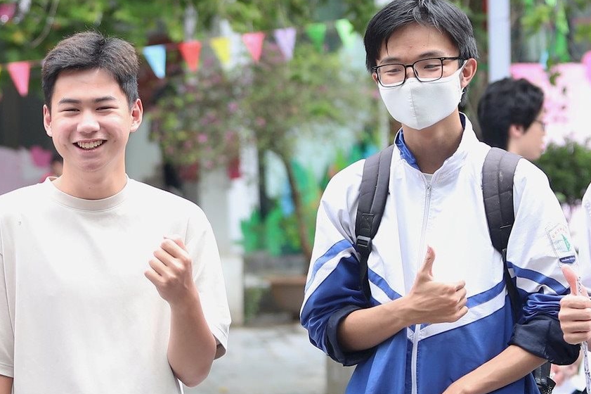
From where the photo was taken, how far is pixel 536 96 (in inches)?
219

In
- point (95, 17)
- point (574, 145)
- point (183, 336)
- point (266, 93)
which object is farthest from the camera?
point (266, 93)

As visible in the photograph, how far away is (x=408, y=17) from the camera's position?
3.36 meters

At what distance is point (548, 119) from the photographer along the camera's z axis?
13119 millimetres

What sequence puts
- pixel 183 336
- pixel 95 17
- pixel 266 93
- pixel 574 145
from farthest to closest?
1. pixel 266 93
2. pixel 95 17
3. pixel 574 145
4. pixel 183 336

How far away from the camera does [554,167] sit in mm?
9287

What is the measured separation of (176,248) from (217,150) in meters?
13.7

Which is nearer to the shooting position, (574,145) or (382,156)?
(382,156)

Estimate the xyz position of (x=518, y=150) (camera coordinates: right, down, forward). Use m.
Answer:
(0.82, -0.17, 5.53)

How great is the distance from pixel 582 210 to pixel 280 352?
1097cm

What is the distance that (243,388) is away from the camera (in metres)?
12.0

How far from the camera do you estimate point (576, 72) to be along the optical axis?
13.5 m

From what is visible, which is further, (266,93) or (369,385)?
(266,93)

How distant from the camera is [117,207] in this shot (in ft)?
10.7

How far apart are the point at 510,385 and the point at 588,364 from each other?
26cm

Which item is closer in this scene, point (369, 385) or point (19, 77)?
point (369, 385)

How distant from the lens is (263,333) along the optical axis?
16.3 meters

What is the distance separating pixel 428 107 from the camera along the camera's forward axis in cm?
333

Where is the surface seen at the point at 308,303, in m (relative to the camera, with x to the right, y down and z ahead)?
(0.03, 0.25, 3.44)

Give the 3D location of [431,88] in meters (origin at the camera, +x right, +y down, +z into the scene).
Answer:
(0.30, -0.24, 3.32)

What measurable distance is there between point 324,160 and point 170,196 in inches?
650

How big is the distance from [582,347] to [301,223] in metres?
14.2

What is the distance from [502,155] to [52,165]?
14.4m
